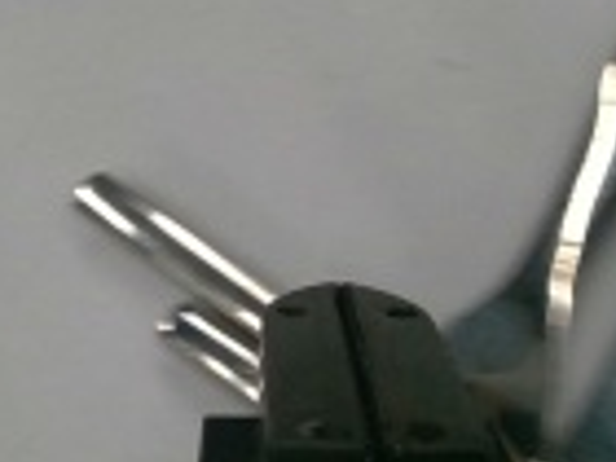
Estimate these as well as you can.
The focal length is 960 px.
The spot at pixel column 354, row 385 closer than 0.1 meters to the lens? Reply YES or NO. YES
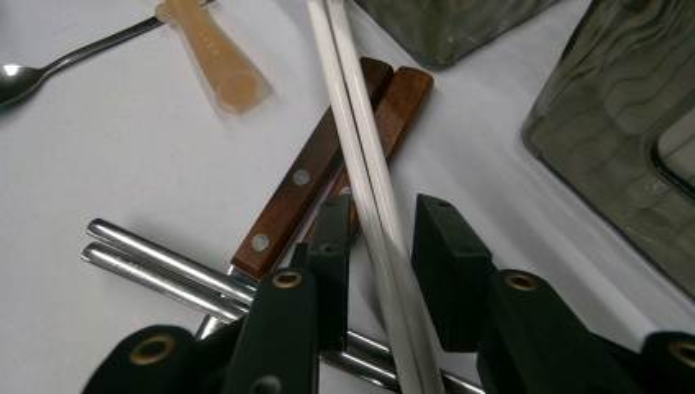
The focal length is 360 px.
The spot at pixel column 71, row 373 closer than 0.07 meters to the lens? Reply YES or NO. NO
